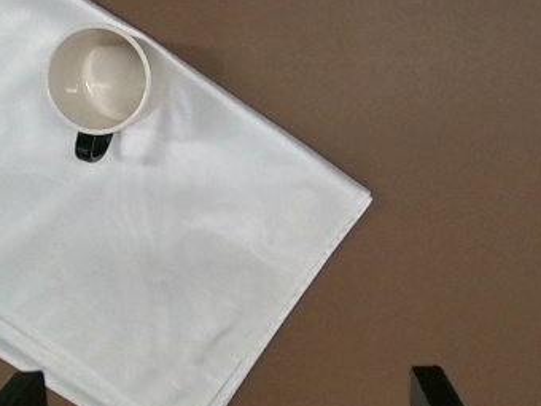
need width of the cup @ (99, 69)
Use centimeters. 9.7 centimeters
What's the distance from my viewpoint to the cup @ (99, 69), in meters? 0.608 meters
